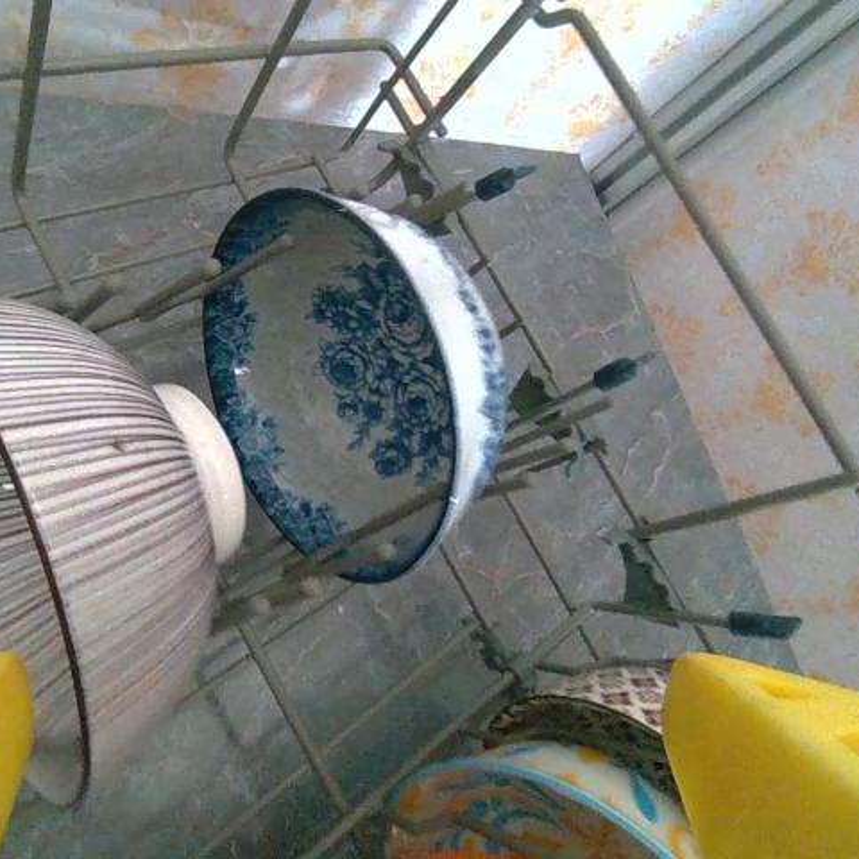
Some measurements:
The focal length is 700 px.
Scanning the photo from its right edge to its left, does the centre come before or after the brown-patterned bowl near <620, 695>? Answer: After.
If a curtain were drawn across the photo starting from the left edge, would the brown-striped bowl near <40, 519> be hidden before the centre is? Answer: Yes.
